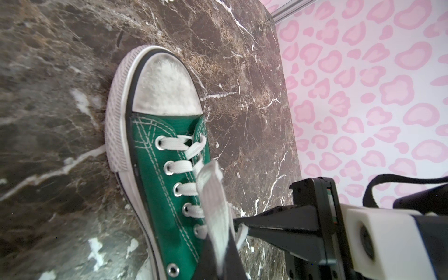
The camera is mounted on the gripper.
> If the right half of the photo were blacked out, could you still see the sneaker at 156,131?
(A) no
(B) yes
(B) yes
> After flipping this image so left swaps with right, is the sneaker at 156,131 on the left or right?
(A) left
(B) right
(B) right
